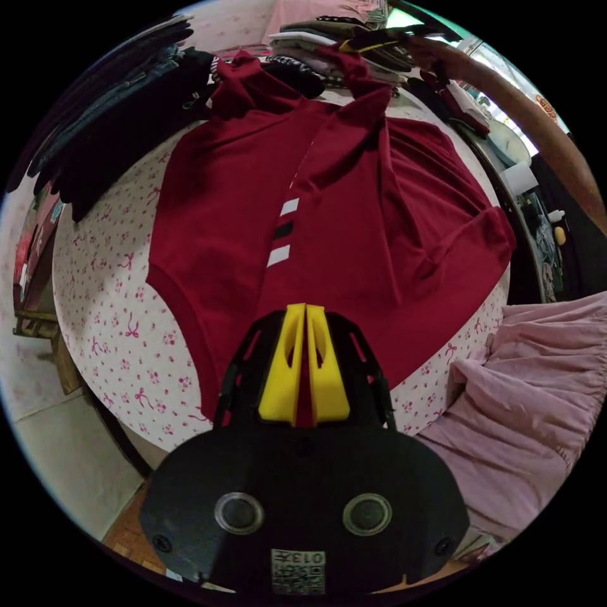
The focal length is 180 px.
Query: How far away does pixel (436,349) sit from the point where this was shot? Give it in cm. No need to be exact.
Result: 20 cm.
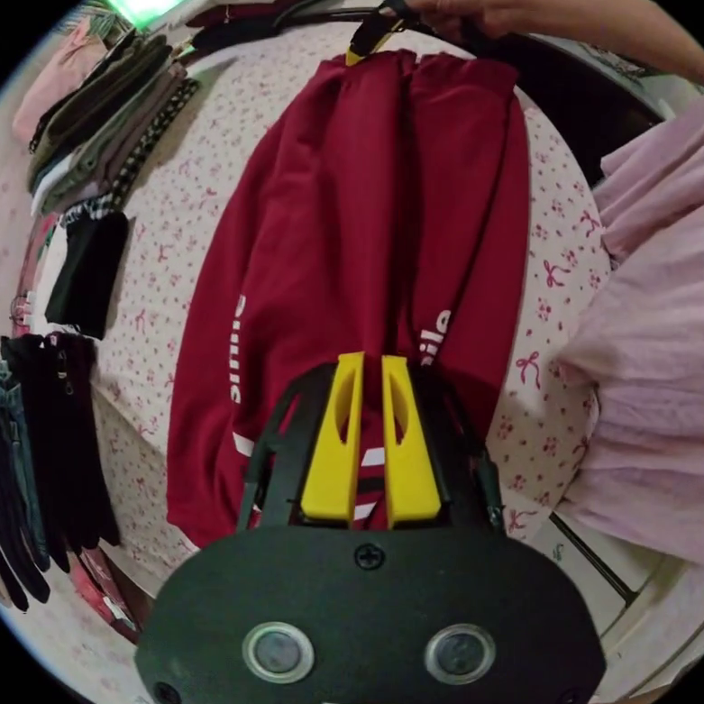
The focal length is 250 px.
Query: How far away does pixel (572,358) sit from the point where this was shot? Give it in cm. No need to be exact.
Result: 17 cm.
